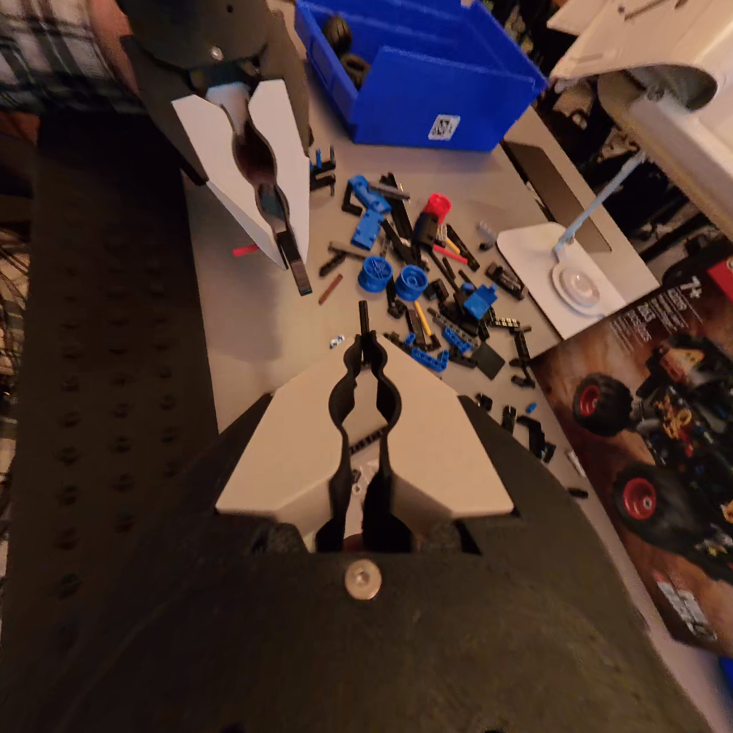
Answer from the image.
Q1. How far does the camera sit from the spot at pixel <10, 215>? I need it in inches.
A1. 13.4

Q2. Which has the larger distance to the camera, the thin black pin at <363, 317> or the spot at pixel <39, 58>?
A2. spot at pixel <39, 58>

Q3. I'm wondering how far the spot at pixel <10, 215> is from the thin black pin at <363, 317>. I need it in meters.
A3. 0.459

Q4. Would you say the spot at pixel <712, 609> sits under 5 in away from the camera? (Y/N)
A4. N

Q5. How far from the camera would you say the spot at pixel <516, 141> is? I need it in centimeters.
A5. 56.0

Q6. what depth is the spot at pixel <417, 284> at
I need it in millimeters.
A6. 318

